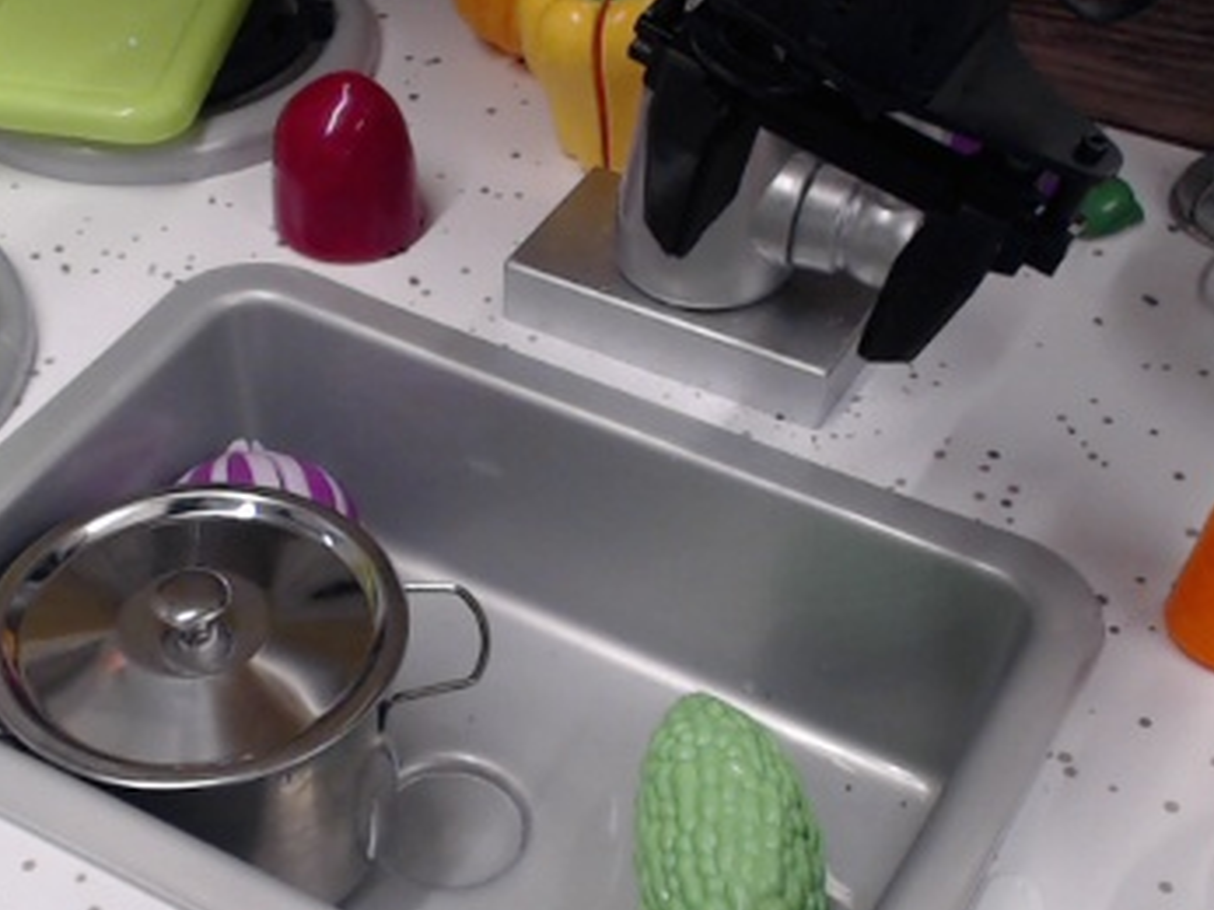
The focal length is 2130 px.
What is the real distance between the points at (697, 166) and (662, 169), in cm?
0.9
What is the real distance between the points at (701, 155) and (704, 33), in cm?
2.6
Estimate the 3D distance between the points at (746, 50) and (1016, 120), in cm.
6.0
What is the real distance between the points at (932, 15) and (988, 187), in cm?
4.1
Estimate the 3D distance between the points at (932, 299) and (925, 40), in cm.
5.9
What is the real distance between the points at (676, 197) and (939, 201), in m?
0.06
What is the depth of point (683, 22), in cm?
44.7
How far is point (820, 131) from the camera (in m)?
0.44
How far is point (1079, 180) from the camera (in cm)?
41.3
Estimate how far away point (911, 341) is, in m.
0.46
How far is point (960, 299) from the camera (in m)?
0.44
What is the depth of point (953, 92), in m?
0.42
